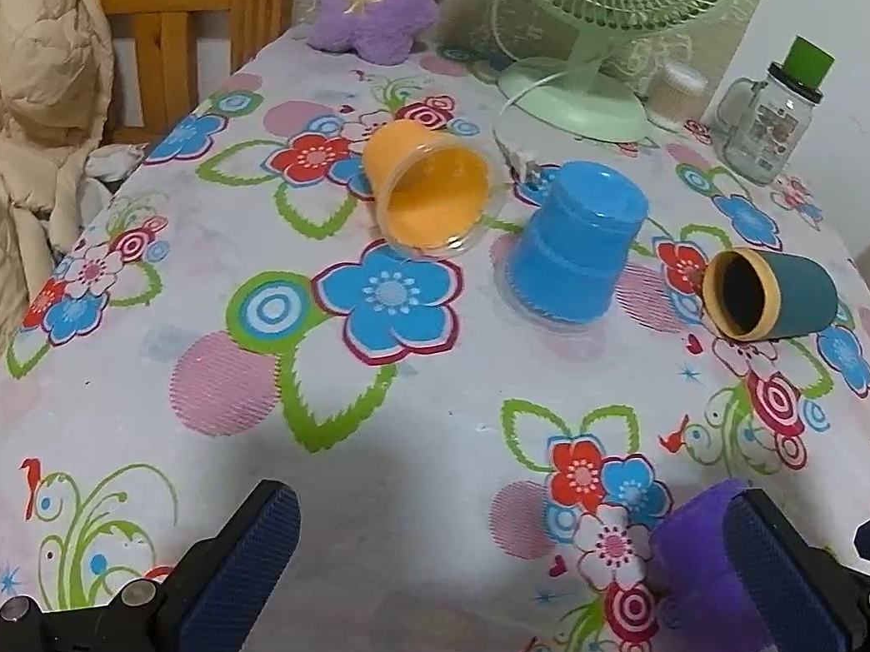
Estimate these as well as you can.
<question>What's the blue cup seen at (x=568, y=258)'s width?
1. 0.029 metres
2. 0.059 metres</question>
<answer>2</answer>
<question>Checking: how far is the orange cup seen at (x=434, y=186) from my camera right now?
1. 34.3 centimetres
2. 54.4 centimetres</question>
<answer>1</answer>
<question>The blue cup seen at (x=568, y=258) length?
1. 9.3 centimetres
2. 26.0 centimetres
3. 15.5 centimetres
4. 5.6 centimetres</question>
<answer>1</answer>
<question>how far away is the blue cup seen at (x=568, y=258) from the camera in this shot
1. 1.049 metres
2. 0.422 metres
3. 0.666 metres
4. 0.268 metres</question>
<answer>4</answer>
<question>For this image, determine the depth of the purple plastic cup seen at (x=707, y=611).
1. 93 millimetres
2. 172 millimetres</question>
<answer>2</answer>
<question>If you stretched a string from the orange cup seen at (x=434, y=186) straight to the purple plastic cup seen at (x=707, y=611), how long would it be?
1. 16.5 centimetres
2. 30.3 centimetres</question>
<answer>2</answer>
